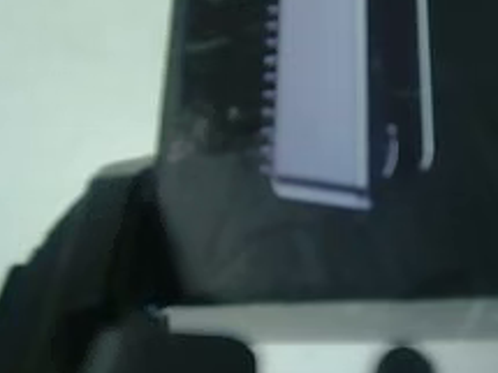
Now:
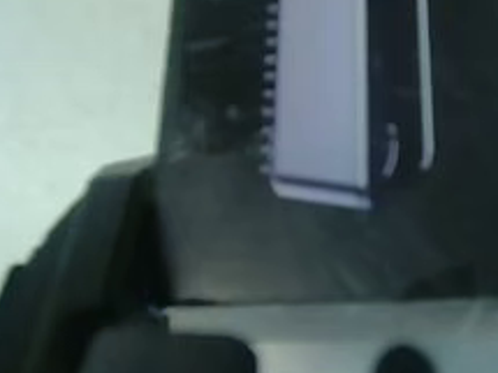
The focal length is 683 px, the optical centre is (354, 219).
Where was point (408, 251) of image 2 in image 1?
moved
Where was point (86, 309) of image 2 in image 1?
on the gripper
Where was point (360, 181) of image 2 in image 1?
moved
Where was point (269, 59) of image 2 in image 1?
moved
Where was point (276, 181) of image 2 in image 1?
moved
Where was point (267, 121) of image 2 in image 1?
moved
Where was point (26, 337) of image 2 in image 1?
on the gripper
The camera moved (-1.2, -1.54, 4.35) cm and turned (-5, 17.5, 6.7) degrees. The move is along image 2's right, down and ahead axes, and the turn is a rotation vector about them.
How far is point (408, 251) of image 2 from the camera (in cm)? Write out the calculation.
Match in image 1: it moved, so can't triangulate
Depth by eye ≈ 9.2 cm
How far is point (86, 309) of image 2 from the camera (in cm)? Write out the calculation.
Match in image 1: it moves with the camera, so can't triangulate
Depth by eye ≈ 7.6 cm
